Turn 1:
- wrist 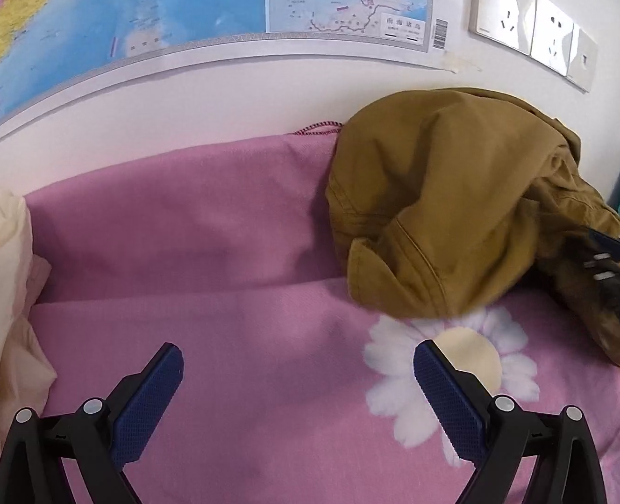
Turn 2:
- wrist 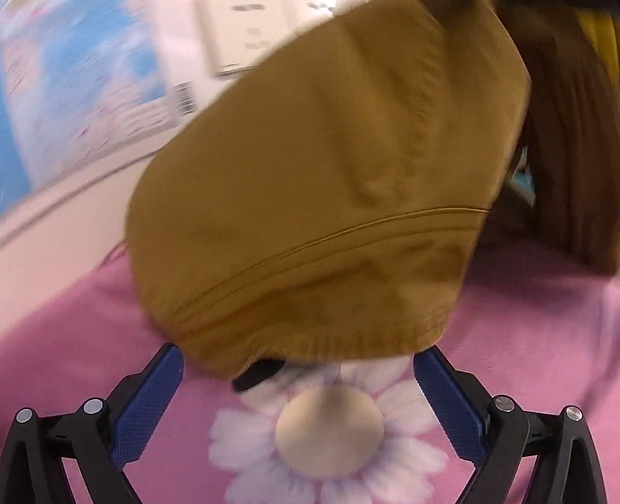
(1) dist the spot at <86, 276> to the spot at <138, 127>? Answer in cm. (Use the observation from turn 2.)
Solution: 13.3
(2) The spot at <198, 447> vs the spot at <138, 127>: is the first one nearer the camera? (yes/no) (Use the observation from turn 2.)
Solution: Yes
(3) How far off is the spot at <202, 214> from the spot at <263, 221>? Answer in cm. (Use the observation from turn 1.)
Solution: 5.4
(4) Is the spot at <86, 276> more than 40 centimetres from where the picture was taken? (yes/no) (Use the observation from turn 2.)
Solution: No
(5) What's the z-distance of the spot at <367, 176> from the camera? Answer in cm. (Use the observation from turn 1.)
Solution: 20.3
